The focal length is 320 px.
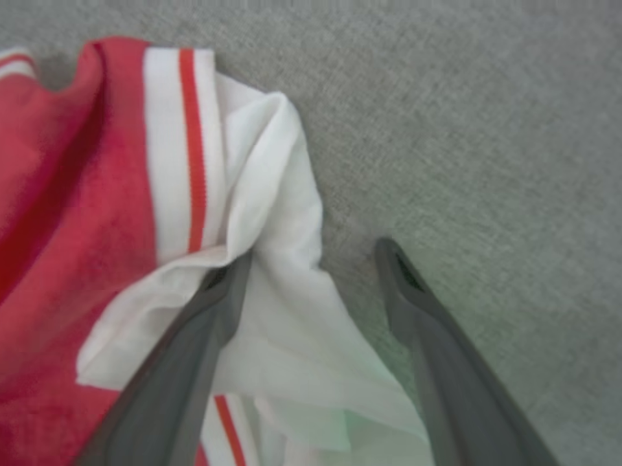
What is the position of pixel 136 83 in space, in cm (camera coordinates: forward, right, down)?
(7.0, -4.0, -3.4)

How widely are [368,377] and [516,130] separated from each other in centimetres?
8.2

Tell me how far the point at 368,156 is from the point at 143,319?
7.3 centimetres

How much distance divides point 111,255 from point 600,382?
6.25 inches

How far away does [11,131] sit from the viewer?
0.208ft

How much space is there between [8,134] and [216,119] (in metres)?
0.04

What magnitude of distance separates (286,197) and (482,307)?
0.225 ft

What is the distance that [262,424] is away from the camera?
0.309 feet

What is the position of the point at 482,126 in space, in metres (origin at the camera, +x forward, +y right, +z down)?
(0.085, 0.047, -0.029)

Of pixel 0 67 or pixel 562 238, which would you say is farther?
pixel 562 238

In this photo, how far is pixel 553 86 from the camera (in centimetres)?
8.5

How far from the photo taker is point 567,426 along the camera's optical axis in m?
0.11

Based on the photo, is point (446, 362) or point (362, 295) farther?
point (362, 295)

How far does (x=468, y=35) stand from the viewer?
0.08 metres

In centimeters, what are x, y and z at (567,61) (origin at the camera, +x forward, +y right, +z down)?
(8.4, 7.1, -4.8)

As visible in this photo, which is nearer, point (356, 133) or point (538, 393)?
point (356, 133)

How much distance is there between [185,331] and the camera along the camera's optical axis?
0.07m

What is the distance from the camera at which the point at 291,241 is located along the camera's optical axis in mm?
82

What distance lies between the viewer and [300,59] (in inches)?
3.08

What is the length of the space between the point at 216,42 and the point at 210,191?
37 millimetres

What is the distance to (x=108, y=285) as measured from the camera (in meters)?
0.08
